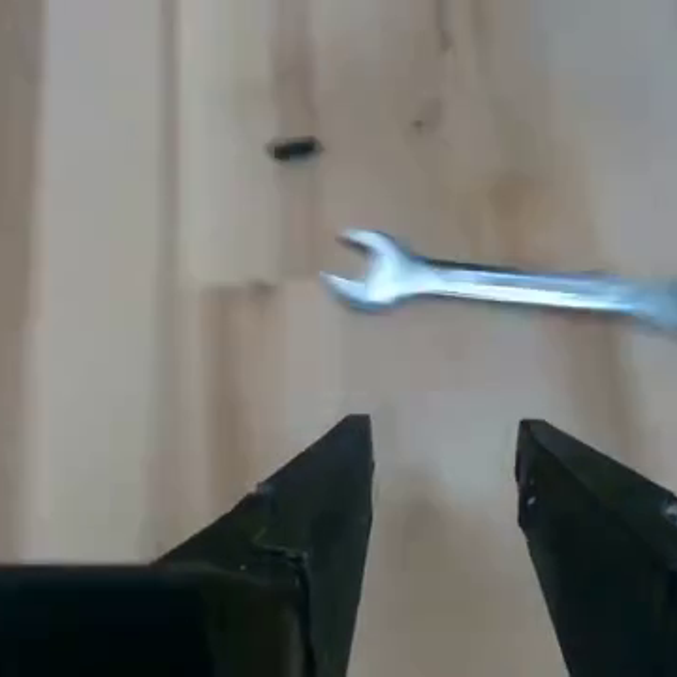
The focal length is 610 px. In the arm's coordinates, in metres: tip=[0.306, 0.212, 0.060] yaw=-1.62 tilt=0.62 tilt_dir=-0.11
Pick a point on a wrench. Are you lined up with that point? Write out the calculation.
Wrench: pixel (531, 286)
Spot straight below the gripper: (411, 467)
Offset right in the image ≈ 0.037 m
Offset up in the image ≈ 0.054 m
Image right, in the arm's axes = (cos(yaw), sin(yaw)) = (cos(-1.62), sin(-1.62)) = (-0.049, -0.999)
Image up, in the arm's axes = (-sin(yaw), cos(yaw)) = (0.999, -0.049)
Move = offset right × image right + offset up × image up = 0.037 × (-0.049, -0.999) + 0.054 × (0.999, -0.049) = (0.052, -0.040) m
New position = tip + move = (0.306, 0.212) + (0.052, -0.040) = (0.358, 0.172) m
Length of the move = √(0.052² + (-0.040)²) = 0.066 m
Lined up (within 0.02 m)? 0.066 ≥ 0.02, so no
